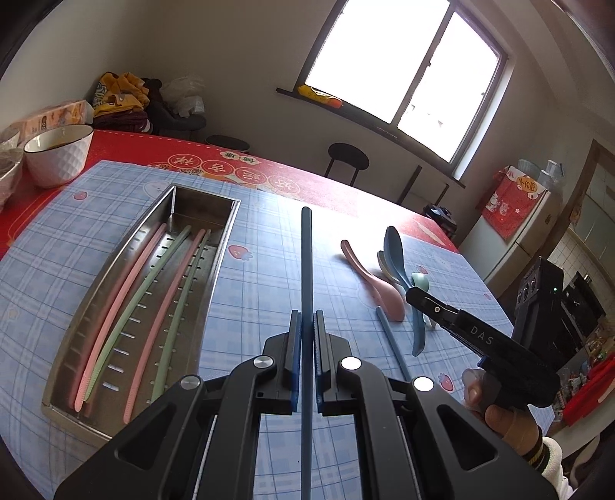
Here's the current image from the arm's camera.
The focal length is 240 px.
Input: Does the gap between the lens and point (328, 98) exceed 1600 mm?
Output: no
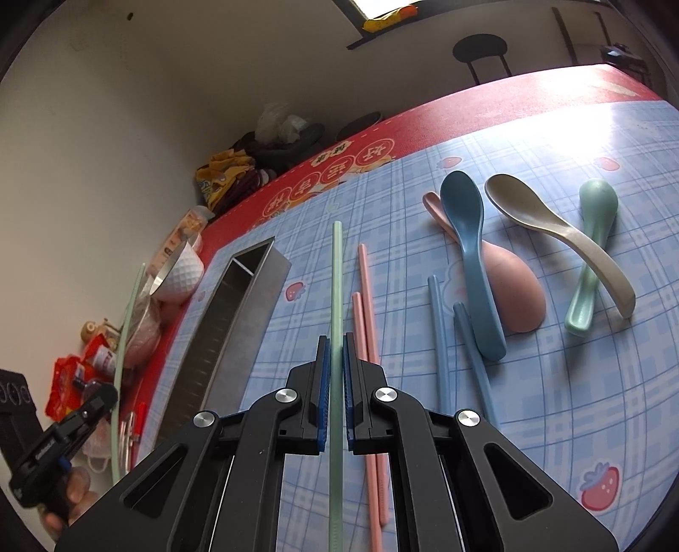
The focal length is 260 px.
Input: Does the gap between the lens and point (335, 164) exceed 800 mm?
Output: no
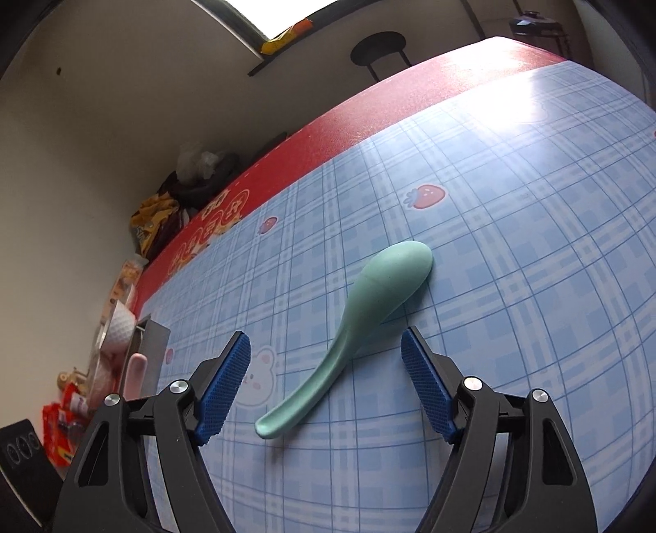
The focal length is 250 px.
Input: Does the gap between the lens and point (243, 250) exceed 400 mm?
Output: no
